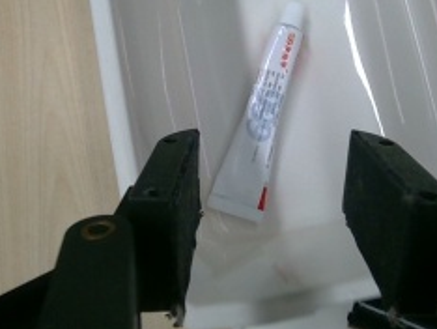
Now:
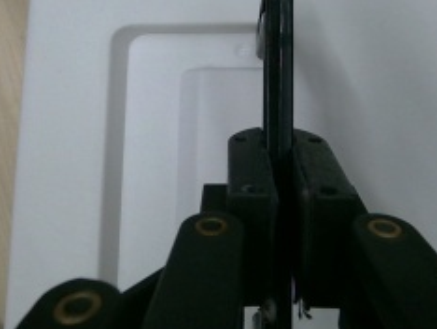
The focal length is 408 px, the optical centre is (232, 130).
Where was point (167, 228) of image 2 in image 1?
out of view
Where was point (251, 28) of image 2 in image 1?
out of view
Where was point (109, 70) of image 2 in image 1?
out of view
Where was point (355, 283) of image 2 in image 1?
on the gripper
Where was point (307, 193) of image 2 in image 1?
on the gripper
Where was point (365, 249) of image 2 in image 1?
on the gripper
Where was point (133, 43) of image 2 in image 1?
out of view
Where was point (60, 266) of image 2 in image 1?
out of view
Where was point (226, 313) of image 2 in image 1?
on the gripper
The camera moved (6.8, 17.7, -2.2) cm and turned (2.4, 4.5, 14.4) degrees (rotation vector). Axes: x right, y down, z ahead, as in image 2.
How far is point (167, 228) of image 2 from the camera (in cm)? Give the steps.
Same point in image 1: out of view, so can't triangulate
Depth by eye ≈ 12.4 cm
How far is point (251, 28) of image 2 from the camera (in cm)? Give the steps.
Same point in image 1: out of view, so can't triangulate
Depth by eye ≈ 13.0 cm
